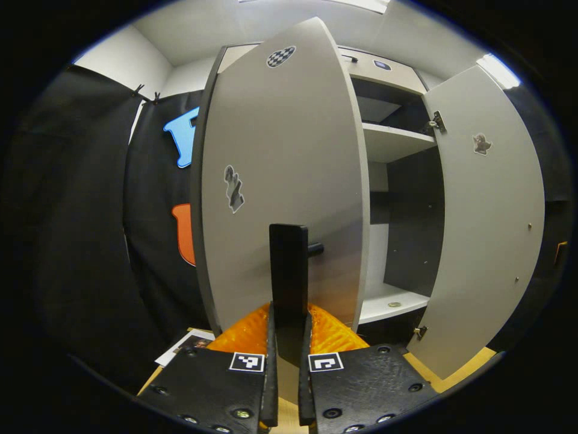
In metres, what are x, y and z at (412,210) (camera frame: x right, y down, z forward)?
(0.329, -0.021, 0.440)

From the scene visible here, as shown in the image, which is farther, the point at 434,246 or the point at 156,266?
the point at 156,266

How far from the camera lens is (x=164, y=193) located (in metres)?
0.680

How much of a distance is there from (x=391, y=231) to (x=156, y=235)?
89.6cm

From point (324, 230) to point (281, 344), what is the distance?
10.8 cm

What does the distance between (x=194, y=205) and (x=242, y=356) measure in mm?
220

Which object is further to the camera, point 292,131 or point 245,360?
point 292,131

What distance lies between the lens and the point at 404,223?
47.6 cm

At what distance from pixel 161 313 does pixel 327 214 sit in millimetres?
996

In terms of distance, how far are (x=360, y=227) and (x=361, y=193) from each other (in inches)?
1.20

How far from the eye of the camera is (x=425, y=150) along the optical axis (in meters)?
0.353

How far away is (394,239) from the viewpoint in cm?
52.8

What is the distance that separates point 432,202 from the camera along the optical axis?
35.4cm

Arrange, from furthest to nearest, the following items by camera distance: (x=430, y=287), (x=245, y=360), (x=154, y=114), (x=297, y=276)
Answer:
1. (x=154, y=114)
2. (x=430, y=287)
3. (x=297, y=276)
4. (x=245, y=360)

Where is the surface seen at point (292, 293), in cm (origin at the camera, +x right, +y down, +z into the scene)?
(0.2, 5.5, 11.5)

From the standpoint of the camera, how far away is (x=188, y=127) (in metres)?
0.677

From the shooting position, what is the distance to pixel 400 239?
0.497m

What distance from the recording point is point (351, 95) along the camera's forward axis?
13.7 cm

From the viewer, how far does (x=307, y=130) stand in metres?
0.152

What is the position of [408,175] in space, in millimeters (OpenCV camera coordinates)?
(326, -131, 443)

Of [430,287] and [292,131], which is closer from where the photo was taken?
[292,131]

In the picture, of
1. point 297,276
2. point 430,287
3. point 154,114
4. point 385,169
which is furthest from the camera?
point 154,114

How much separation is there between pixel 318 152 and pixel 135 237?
0.883 m
